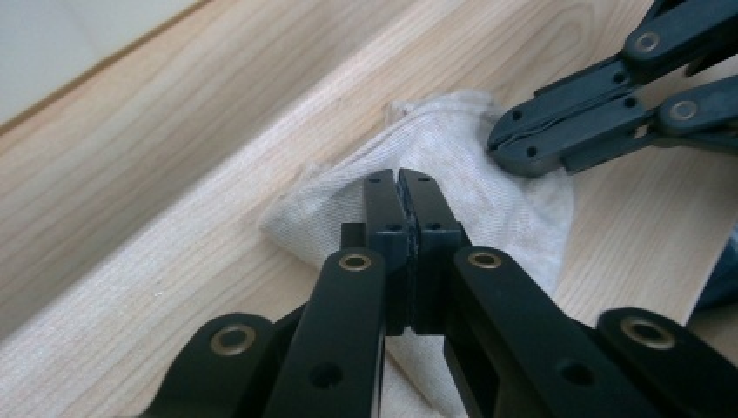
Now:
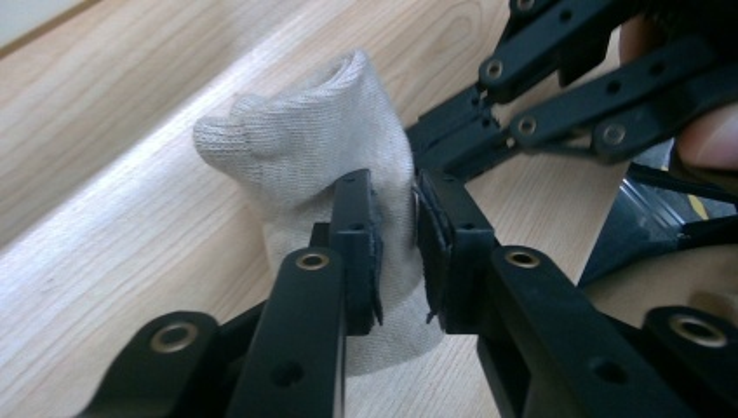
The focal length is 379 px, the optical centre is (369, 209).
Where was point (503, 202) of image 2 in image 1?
[608, 230]
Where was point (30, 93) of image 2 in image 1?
[147, 91]
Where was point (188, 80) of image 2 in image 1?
[294, 83]
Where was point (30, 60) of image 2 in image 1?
[149, 58]
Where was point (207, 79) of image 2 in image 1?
[312, 82]
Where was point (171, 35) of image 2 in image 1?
[279, 35]
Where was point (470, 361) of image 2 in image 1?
hidden
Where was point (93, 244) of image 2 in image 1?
[198, 249]
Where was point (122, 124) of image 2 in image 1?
[229, 126]
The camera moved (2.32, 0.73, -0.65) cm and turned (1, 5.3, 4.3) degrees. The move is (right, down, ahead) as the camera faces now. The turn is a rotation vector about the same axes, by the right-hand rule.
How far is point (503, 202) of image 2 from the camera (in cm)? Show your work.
Same point in image 1: (608, 230)
Lens distortion: small
Without the rotation = (608, 230) rotated by (-1, -5.3, -4.3) degrees = (563, 220)
Parallax in x = 563 - 503 = 60 px
Pixels from centre = 563 - 369 = 194 px
Depth = (focal length * move right - pixels from centre * move ahead) / parallax = (379 * 2.32 - 194 * (-0.65)) / 60 = (879.28 - (-126.1)) / 60 = 1005.38 / 60 = 16.8 cm
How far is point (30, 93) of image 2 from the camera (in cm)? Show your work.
Same point in image 1: (147, 91)
Lens distortion: small
Without the rotation = (147, 91) rotated by (-1, -5.3, -4.3) degrees = (90, 110)
Parallax in x = 90 - 30 = 60 px
Pixels from centre = 90 - 369 = -279 px
Depth = (focal length * move right - pixels from centre * move ahead) / parallax = (379 * 2.32 - (-279) * (-0.65)) / 60 = (879.28 - 181.35) / 60 = 697.93 / 60 = 11.6 cm
